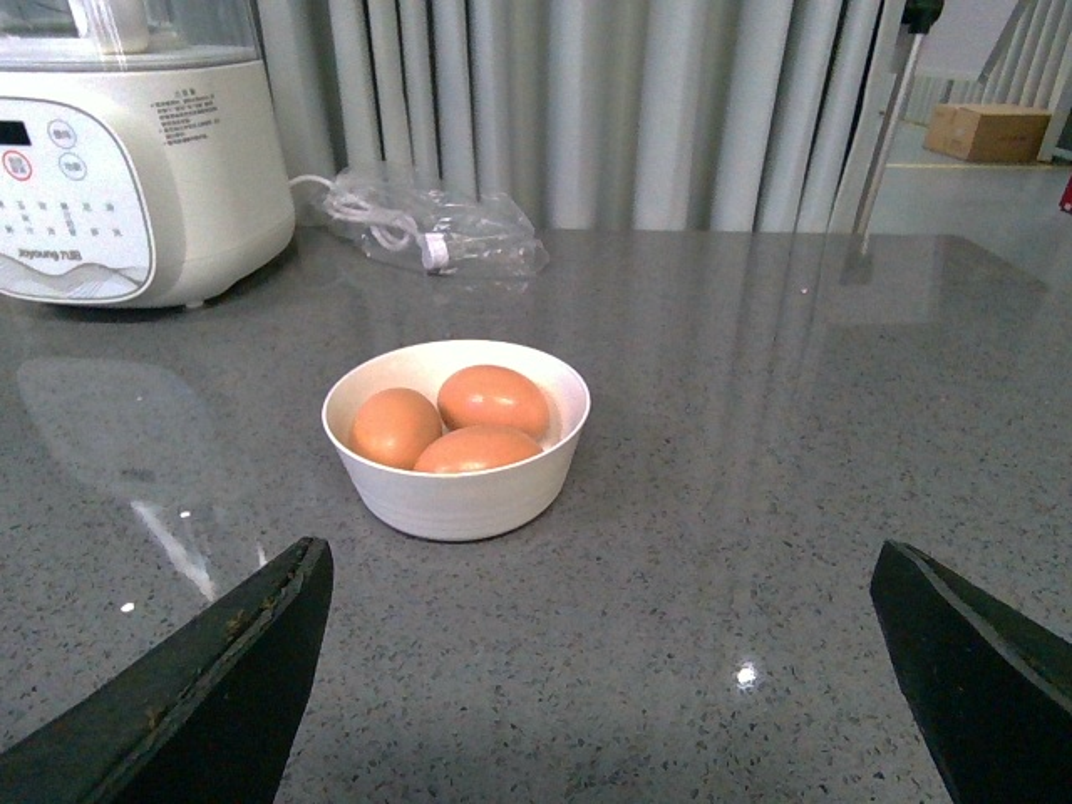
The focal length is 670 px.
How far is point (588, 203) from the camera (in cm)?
71.0
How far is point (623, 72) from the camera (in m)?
0.659
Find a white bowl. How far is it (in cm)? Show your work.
Position in the image: (486, 503)
Opposite edges: (330, 440), (577, 440)
Size in pixels = 577 - 330 = 247 px
Actual size ~ 10.5 cm
Distance = focal length * actual size / size in pixels = 670 * 10.5 / 247 = 28.5 cm
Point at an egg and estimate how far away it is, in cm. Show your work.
Position in the image: (478, 448)
Opposite edges: (419, 458), (531, 438)
Size in pixels = sqrt((531 - 419)**2 + (458 - 438)**2) = 114 px
Actual size ~ 4.7 cm
Distance = focal length * actual size / size in pixels = 670 * 4.7 / 114 = 27.6 cm
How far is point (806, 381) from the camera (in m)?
0.416
